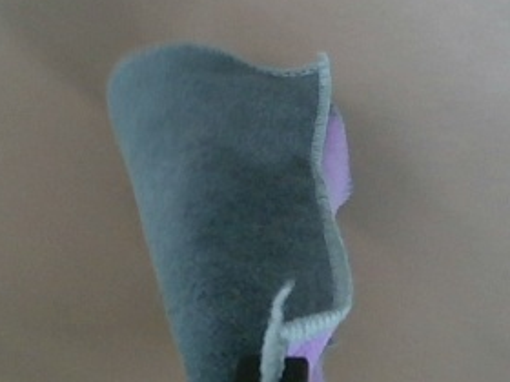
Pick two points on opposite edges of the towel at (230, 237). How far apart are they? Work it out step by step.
Physical size ~ 5.2 cm
Edge pixels: (151, 257), (335, 213)
Size in the image = sqrt((335 - 151)**2 + (257 - 213)**2) = 189 px
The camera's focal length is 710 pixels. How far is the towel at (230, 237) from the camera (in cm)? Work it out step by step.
Distance from the camera = focal length * physical size / size in the image = 710 * 5.2 / 189 = 19.5 cm
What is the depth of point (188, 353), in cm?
16.5
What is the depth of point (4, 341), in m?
0.580
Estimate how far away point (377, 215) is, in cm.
58.7
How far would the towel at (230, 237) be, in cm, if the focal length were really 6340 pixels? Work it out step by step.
Distance from the camera = focal length * physical size / size in the image = 6340 * 5.2 / 189 = 174.4 cm
